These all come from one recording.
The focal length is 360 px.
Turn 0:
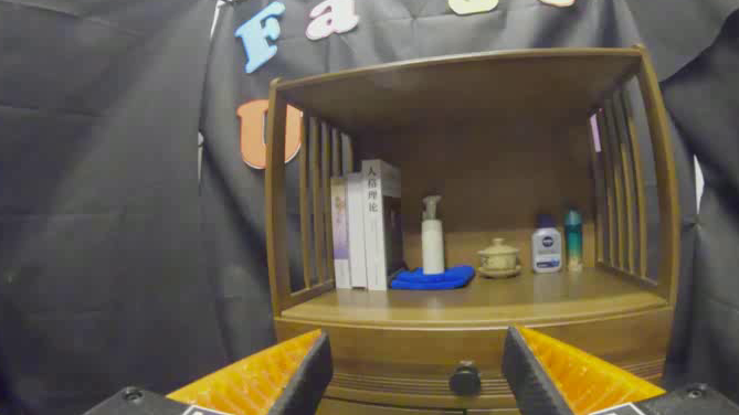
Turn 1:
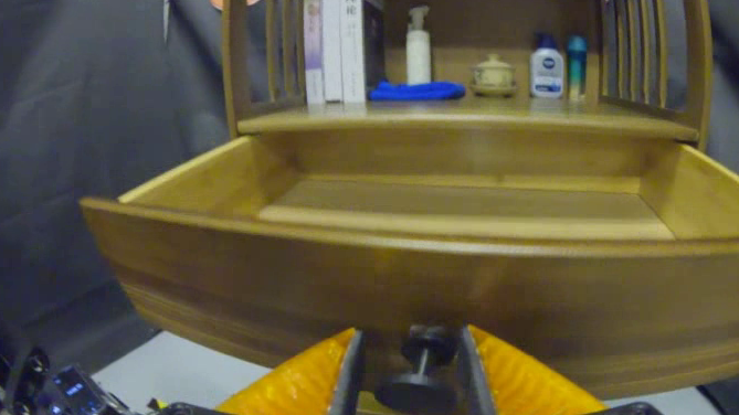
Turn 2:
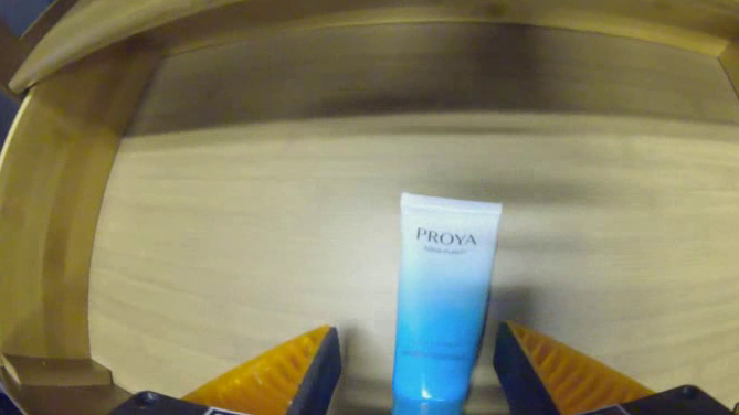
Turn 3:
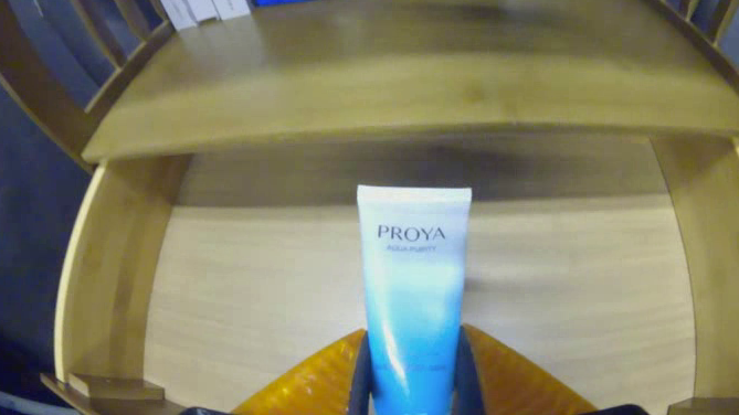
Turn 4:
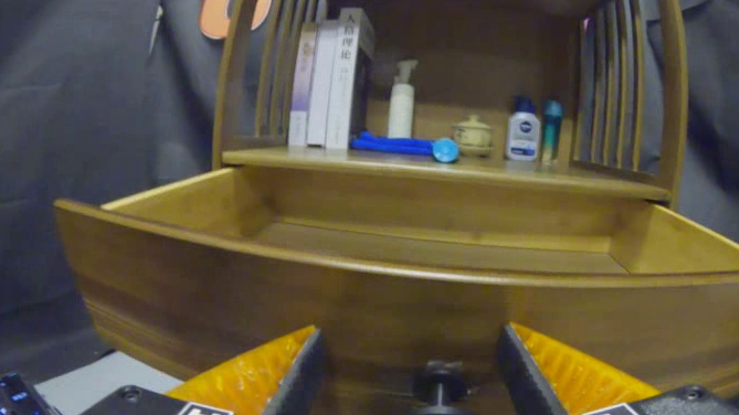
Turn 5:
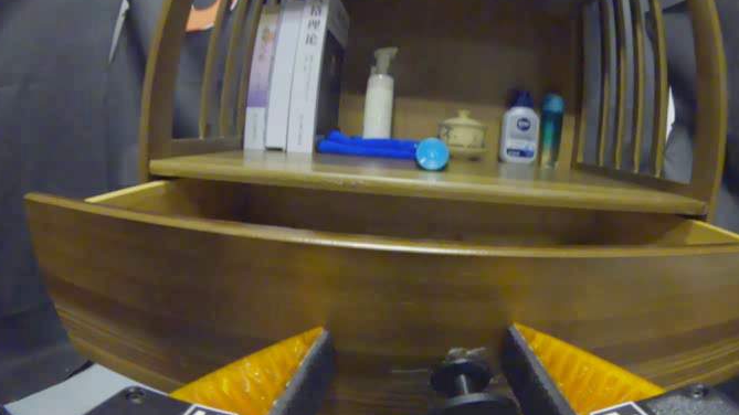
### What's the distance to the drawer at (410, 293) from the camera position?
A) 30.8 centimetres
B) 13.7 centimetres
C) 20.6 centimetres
B

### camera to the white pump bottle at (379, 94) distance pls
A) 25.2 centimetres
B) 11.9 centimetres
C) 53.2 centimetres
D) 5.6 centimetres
C

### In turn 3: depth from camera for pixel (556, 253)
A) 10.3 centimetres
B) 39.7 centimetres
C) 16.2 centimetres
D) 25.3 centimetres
D

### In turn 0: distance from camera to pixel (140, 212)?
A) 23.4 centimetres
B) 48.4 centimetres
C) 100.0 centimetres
C

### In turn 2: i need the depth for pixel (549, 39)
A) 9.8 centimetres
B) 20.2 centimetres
B

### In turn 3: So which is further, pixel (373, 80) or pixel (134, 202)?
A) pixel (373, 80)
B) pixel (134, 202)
B

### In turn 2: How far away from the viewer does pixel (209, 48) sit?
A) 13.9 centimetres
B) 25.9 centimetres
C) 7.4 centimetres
B

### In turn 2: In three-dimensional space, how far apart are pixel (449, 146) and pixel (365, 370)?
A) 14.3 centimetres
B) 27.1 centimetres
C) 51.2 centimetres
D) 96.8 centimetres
A

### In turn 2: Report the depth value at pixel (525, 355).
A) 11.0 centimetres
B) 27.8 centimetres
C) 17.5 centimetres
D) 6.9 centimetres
A

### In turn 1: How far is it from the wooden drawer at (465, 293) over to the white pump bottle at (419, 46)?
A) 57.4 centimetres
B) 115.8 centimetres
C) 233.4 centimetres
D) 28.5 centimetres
A

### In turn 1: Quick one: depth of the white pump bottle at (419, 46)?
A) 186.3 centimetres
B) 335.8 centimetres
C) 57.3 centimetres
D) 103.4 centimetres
C

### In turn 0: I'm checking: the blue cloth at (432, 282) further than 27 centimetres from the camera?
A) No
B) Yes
B

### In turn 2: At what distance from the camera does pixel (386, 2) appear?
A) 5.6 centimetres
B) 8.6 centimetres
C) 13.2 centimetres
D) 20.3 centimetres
D

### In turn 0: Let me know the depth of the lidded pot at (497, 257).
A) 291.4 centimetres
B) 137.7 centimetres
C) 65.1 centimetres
C

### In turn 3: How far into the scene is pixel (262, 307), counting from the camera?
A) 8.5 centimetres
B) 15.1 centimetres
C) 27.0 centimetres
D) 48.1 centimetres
C

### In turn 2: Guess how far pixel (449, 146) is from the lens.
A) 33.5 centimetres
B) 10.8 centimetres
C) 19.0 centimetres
C

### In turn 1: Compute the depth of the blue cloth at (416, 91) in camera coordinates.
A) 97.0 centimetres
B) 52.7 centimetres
B

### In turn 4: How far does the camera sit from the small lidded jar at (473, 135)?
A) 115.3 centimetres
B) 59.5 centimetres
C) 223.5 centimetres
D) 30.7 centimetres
B

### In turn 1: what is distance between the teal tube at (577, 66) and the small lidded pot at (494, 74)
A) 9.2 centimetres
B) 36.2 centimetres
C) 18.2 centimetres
C

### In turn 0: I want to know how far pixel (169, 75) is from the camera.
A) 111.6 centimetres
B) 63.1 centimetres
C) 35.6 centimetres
A

